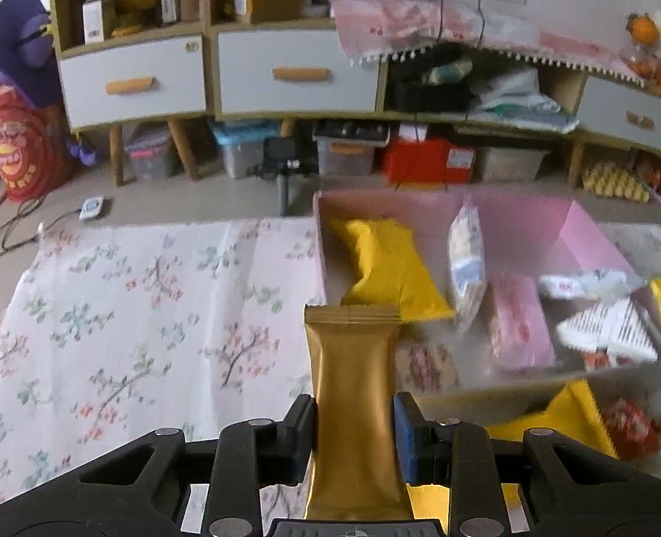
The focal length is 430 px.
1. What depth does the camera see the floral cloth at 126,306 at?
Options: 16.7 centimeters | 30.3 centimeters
30.3 centimeters
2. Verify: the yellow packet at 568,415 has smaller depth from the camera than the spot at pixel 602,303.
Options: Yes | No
Yes
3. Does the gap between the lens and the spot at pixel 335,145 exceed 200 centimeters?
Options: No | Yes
No
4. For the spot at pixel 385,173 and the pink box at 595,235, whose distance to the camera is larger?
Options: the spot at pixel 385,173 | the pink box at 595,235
the spot at pixel 385,173
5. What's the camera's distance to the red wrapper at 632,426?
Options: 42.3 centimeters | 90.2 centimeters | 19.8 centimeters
19.8 centimeters
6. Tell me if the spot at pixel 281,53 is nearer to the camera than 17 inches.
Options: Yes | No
No
